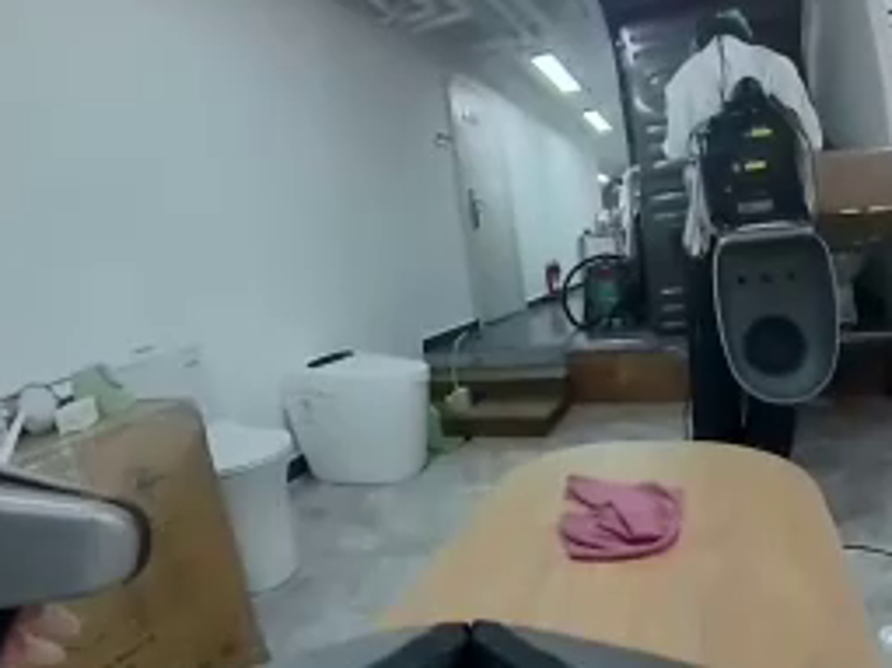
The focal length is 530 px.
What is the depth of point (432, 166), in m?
3.432
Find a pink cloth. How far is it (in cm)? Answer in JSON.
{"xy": [620, 512], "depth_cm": 64.8}
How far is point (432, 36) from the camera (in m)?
3.483
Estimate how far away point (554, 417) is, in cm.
239.5
